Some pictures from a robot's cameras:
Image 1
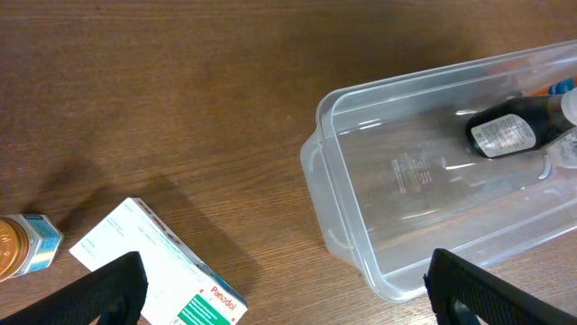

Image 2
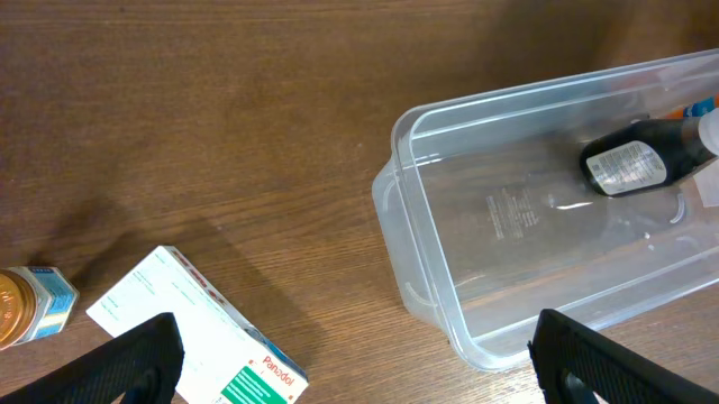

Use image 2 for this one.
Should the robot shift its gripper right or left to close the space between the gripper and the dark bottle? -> right
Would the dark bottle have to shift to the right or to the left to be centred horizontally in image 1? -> left
